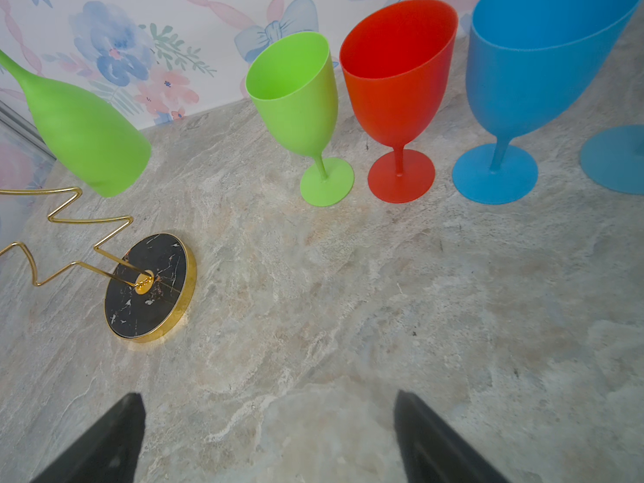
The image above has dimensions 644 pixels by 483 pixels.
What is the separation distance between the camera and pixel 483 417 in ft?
0.879

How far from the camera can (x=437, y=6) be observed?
0.799ft

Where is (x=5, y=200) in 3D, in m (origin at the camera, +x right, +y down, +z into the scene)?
(-0.779, -0.097, 0.588)

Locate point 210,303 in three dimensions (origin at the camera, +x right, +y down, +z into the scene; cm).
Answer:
(-15.3, 7.9, 37.1)

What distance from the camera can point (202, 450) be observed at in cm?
29.7

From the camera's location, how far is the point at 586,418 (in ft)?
0.845

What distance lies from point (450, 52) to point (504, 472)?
0.297 m

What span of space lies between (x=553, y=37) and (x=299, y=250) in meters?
0.281

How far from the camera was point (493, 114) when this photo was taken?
25.7cm

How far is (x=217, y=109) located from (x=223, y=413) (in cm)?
50.1

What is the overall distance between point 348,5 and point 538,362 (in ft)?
1.542

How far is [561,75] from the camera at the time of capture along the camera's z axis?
0.703ft

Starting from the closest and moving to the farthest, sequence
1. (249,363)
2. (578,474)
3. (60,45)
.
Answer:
(578,474), (249,363), (60,45)

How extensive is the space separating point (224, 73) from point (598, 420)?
62.7cm

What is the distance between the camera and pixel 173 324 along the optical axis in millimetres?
366

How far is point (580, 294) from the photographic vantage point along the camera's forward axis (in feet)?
0.963

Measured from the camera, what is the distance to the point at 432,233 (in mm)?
345

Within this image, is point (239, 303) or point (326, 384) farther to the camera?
point (239, 303)

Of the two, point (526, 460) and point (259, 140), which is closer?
point (526, 460)

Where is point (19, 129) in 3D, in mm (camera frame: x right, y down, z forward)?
(-756, -265, 604)

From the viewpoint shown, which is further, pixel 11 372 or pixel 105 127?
pixel 11 372

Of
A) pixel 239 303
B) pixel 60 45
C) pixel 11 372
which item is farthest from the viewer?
pixel 60 45

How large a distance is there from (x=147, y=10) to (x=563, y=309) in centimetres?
64.8
